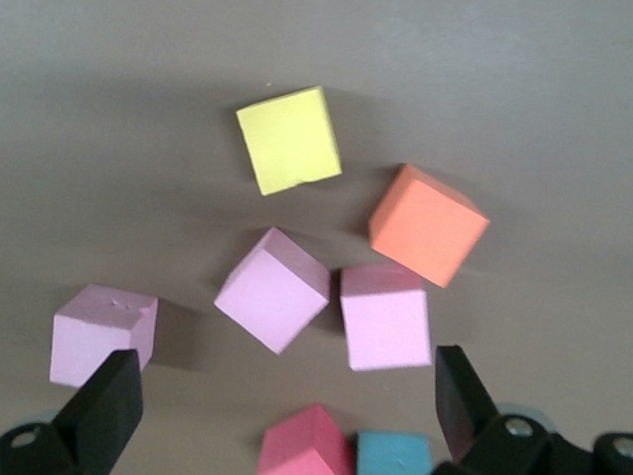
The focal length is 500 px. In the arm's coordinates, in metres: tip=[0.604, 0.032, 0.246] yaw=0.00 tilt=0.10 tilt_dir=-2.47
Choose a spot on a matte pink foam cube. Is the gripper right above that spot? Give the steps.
Matte pink foam cube: at (306, 447)
Where the gripper would land: (329, 189)
Gap right in the image ≈ -0.019 m
Gap up in the image ≈ -0.204 m
Image right, in the arm's axes = (cos(yaw), sin(yaw)) = (cos(0.00), sin(0.00)) = (1.000, 0.000)
Image up, in the arm's axes = (-sin(yaw), cos(yaw)) = (0.000, 1.000)
Move = gap right × image right + gap up × image up = -0.019 × (1.000, 0.000) + (-0.204) × (0.000, 1.000) = (-0.019, -0.204) m
Target = tip + move = (0.604, 0.032) + (-0.019, -0.204) = (0.585, -0.172) m
Length of the move = √((-0.019)² + (-0.204)²) = 0.205 m
Lined up (within 0.02 m)? 0.205 ≥ 0.02, so no
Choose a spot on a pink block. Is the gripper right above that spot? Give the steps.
Pink block: at (104, 318)
Where the gripper would land: (329, 189)
Gap right in the image ≈ -0.176 m
Gap up in the image ≈ -0.093 m
Image right, in the arm's axes = (cos(yaw), sin(yaw)) = (cos(0.00), sin(0.00)) = (1.000, 0.000)
Image up, in the arm's axes = (-sin(yaw), cos(yaw)) = (0.000, 1.000)
Move = gap right × image right + gap up × image up = -0.176 × (1.000, 0.000) + (-0.093) × (0.000, 1.000) = (-0.176, -0.093) m
Target = tip + move = (0.604, 0.032) + (-0.176, -0.093) = (0.428, -0.061) m
Length of the move = √((-0.176)² + (-0.093)²) = 0.199 m
Lined up (within 0.02 m)? 0.199 ≥ 0.02, so no
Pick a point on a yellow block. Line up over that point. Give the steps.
Yellow block: at (288, 130)
Where the gripper would land: (329, 189)
Gap right in the image ≈ -0.024 m
Gap up in the image ≈ 0.054 m
Image right, in the arm's axes = (cos(yaw), sin(yaw)) = (cos(0.00), sin(0.00)) = (1.000, 0.000)
Image up, in the arm's axes = (-sin(yaw), cos(yaw)) = (0.000, 1.000)
Move = gap right × image right + gap up × image up = -0.024 × (1.000, 0.000) + 0.054 × (0.000, 1.000) = (-0.024, 0.054) m
Target = tip + move = (0.604, 0.032) + (-0.024, 0.054) = (0.580, 0.086) m
Length of the move = √((-0.024)² + 0.054²) = 0.059 m
Lined up before moving (within 0.02 m)? 0.059 ≥ 0.02, so no
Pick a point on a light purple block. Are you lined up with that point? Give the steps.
Light purple block: at (274, 292)
Where the gripper would land: (329, 189)
Gap right in the image ≈ -0.039 m
Gap up in the image ≈ -0.066 m
Image right, in the arm's axes = (cos(yaw), sin(yaw)) = (cos(0.00), sin(0.00)) = (1.000, 0.000)
Image up, in the arm's axes = (-sin(yaw), cos(yaw)) = (0.000, 1.000)
Move = gap right × image right + gap up × image up = -0.039 × (1.000, 0.000) + (-0.066) × (0.000, 1.000) = (-0.039, -0.066) m
Target = tip + move = (0.604, 0.032) + (-0.039, -0.066) = (0.565, -0.034) m
Length of the move = √((-0.039)² + (-0.066)²) = 0.077 m
Lined up (within 0.02 m)? 0.077 ≥ 0.02, so no
